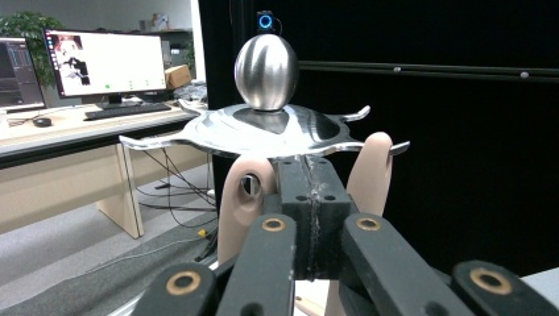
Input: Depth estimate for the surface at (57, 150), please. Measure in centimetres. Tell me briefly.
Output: Looks like 90.2 centimeters.
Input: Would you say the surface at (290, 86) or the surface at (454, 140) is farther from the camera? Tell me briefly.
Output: That would be the surface at (454, 140).
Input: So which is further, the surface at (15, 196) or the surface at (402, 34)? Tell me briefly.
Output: That's the surface at (15, 196).
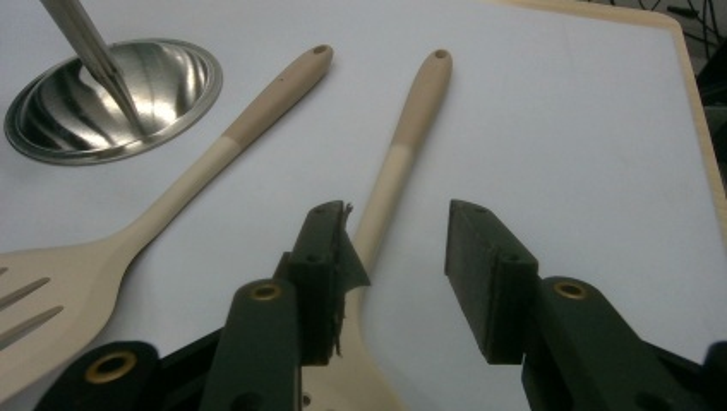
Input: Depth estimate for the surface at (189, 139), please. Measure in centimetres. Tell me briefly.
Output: Looks like 24.7 centimeters.
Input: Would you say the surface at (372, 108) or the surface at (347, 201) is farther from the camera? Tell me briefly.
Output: That would be the surface at (372, 108).
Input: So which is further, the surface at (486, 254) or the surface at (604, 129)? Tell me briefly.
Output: That's the surface at (604, 129).
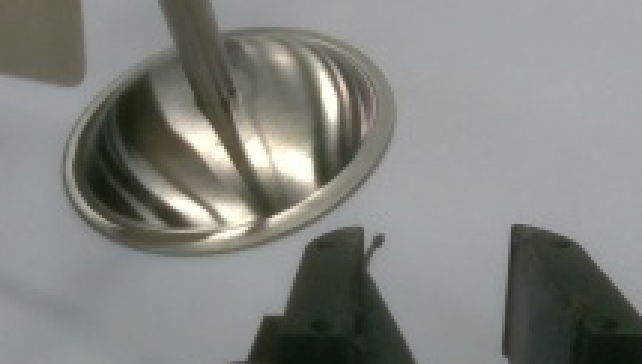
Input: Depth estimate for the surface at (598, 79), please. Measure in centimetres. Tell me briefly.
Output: Looks like 28.1 centimeters.
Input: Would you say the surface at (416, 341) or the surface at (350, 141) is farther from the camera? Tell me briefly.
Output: That would be the surface at (350, 141).
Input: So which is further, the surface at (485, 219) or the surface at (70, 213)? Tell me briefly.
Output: That's the surface at (70, 213).
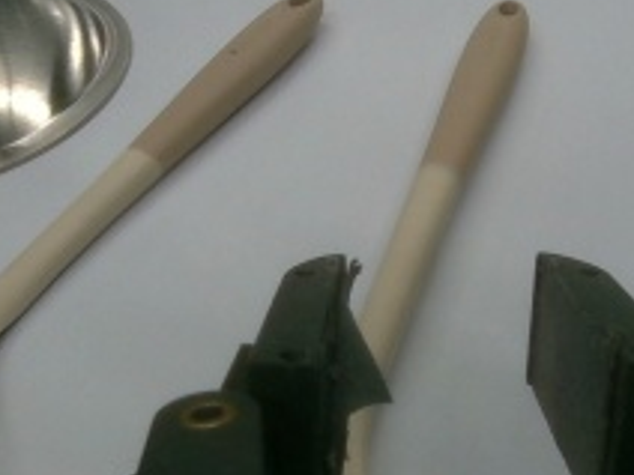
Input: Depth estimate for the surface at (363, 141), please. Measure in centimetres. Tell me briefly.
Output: Looks like 25.0 centimeters.
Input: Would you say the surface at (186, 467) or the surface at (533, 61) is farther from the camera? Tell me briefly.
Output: That would be the surface at (533, 61).
